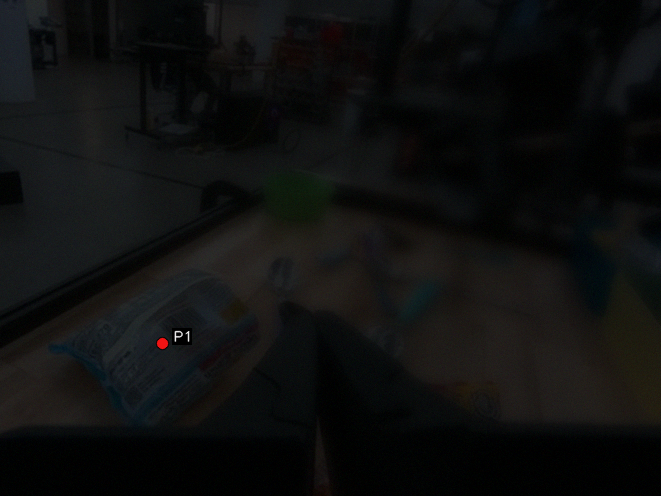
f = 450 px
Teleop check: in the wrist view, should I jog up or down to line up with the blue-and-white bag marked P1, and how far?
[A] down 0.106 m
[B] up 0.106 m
A
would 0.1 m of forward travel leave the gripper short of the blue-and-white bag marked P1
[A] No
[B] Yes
B
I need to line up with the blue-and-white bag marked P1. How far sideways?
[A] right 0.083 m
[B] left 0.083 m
B
